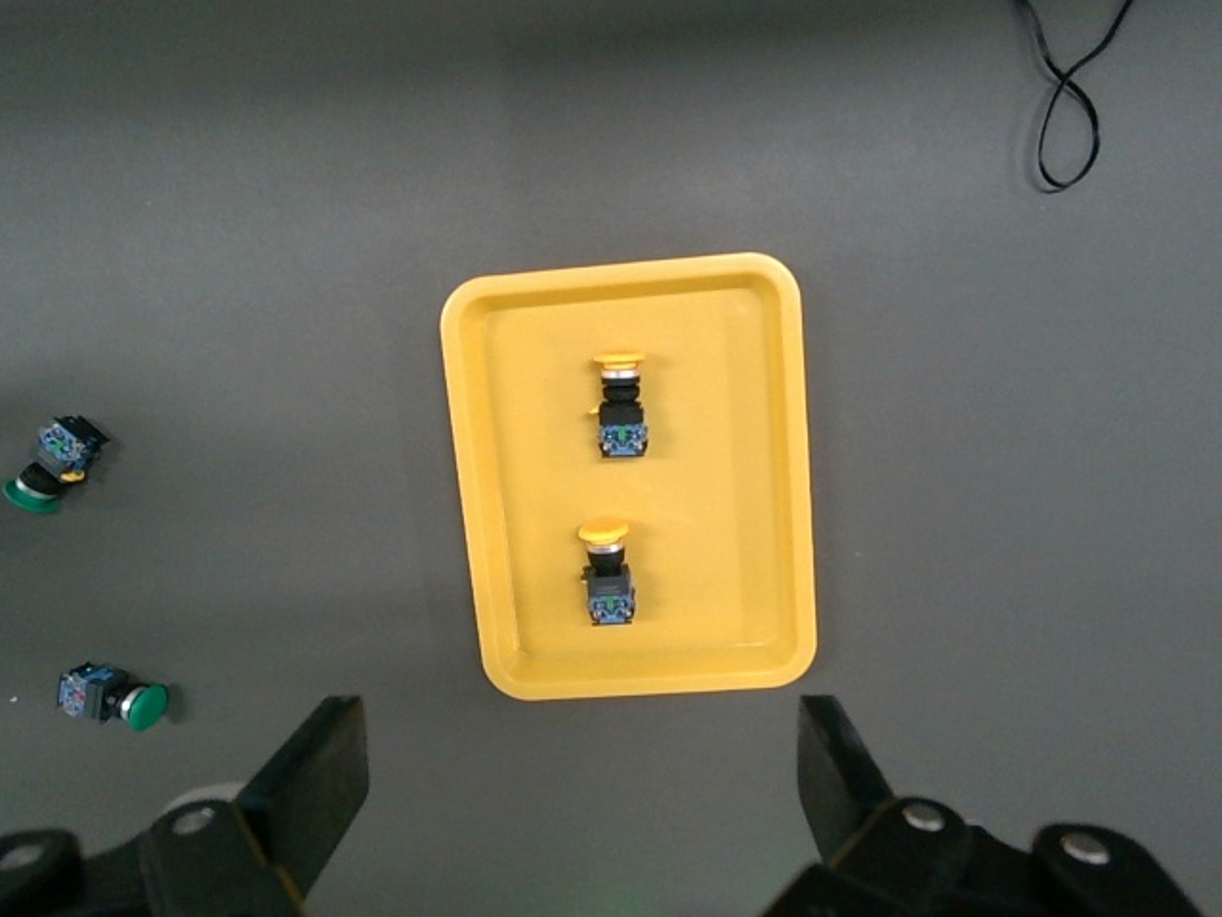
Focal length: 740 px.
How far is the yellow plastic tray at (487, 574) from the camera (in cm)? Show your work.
Real span ≈ 33.8 cm
Edge pixels: (617, 264), (646, 694)
Span in the image = √((646 - 617)² + (694 - 264)²) = 431 px
Depth = focal length × real span / span in the image = 740 × 33.8 / 431 = 58.0 cm
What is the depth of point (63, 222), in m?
0.59
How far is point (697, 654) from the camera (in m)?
0.61
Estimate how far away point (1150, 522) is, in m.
0.57
